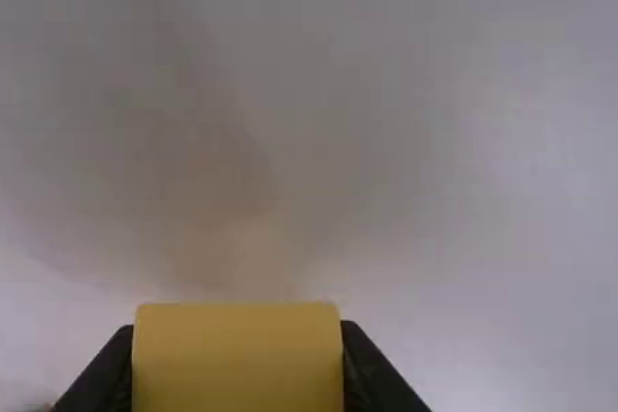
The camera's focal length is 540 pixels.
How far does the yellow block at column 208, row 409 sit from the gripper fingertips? My estimate: 32mm.
